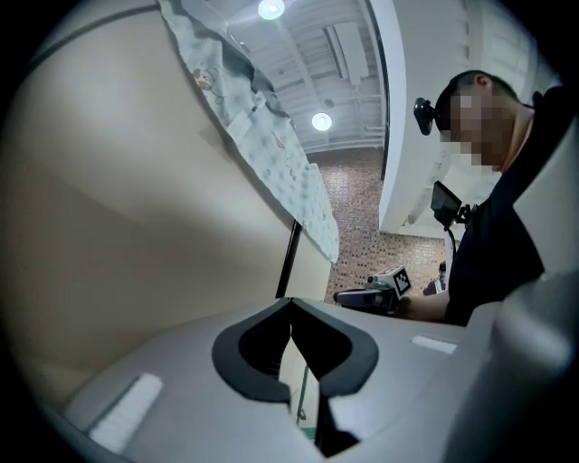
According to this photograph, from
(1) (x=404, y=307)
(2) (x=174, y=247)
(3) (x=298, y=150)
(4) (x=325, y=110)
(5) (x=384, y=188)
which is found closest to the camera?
(2) (x=174, y=247)

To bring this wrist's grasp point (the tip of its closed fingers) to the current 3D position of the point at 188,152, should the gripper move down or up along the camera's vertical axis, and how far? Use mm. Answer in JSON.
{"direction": "up", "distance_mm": 202}

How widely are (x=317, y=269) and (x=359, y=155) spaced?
4.199m

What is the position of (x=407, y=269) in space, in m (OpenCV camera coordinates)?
(2.220, 0.750, 2.033)

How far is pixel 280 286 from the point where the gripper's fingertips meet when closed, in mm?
420

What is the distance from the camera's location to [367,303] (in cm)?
25.3

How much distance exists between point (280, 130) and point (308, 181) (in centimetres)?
27.0

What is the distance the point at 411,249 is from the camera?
2132 millimetres

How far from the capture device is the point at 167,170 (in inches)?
6.95

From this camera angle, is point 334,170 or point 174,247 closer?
point 174,247

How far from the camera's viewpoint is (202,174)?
0.236 metres

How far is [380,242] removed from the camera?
2468 mm

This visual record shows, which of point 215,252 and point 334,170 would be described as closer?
point 215,252

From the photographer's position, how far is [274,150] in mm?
420

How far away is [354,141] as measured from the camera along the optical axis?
12.163 ft

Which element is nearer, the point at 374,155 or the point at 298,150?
the point at 298,150

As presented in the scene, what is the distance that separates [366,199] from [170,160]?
352.2 centimetres

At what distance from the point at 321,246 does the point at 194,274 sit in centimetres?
77.3

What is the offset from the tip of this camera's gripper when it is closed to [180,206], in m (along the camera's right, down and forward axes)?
(-0.203, -0.096, 0.095)

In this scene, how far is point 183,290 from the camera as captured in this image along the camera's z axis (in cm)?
20.6

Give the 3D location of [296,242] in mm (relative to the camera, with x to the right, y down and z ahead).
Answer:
(30, 55, 589)

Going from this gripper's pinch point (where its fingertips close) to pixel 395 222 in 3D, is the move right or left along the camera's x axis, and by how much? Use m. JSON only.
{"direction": "right", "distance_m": 1.915}

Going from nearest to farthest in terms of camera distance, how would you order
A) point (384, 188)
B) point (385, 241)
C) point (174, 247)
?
1. point (174, 247)
2. point (384, 188)
3. point (385, 241)

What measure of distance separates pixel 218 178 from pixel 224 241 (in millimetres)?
143

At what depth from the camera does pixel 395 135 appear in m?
1.062

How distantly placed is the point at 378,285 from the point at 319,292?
2.603ft

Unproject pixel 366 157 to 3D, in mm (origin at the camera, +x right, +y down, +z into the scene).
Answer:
(2290, -2149, 3436)
